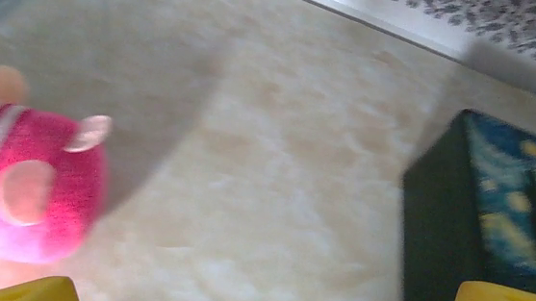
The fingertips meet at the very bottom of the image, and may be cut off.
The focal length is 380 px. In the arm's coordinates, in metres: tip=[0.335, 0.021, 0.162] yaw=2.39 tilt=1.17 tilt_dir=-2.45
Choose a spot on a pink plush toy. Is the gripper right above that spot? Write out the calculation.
Pink plush toy: at (33, 164)
Going straight down, the gripper lands: below the image
Gap right in the image ≈ -0.096 m
Gap up in the image ≈ 0.082 m
Image right, in the arm's axes = (cos(yaw), sin(yaw)) = (cos(2.39), sin(2.39)) = (-0.731, 0.683)
Image up, in the arm's axes = (-sin(yaw), cos(yaw)) = (-0.683, -0.731)
Move = gap right · image right + gap up · image up = -0.096 · (-0.731, 0.683) + 0.082 · (-0.683, -0.731) = (0.014, -0.126) m
New position = tip + move = (0.335, 0.021) + (0.014, -0.126) = (0.349, -0.105) m
Distance to move = √(0.014² + (-0.126)²) = 0.127 m
Lined up (within 0.02 m)? 0.127 ≥ 0.02, so no
